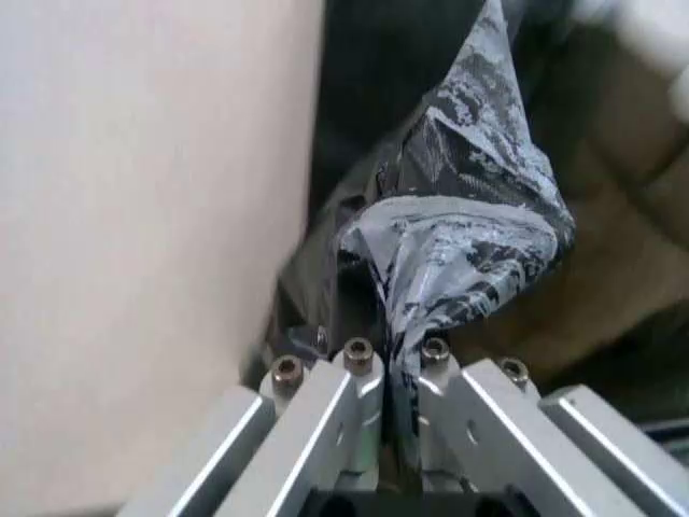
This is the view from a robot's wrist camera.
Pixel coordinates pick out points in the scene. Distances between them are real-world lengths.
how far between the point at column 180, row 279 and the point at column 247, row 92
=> ~164 mm.
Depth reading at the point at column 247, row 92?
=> ~296 mm.
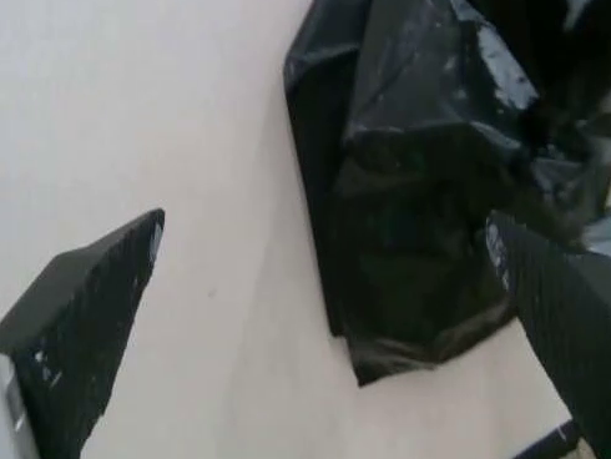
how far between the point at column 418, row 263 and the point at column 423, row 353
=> ~95 mm.
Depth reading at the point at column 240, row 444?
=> ~484 mm.
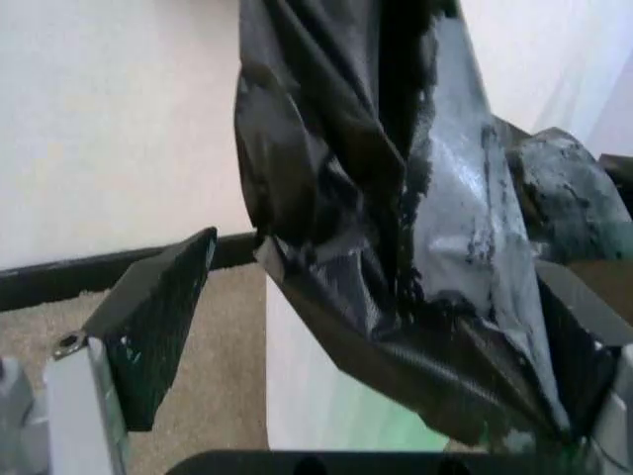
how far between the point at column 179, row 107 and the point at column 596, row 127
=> ~967 mm.
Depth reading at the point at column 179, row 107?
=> ~460 mm.
